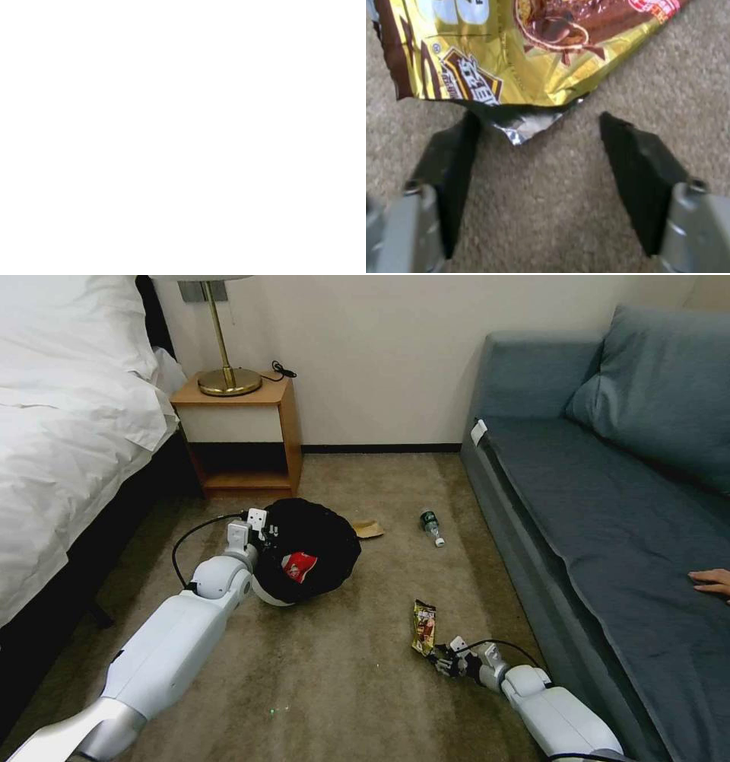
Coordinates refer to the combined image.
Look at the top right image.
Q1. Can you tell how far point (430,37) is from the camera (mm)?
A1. 92

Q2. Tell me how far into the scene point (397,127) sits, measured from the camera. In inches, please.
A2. 4.9

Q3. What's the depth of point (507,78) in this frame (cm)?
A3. 11.4

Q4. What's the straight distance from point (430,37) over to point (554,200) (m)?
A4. 0.076

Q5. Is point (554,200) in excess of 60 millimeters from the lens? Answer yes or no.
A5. yes

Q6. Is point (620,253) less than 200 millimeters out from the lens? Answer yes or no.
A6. yes

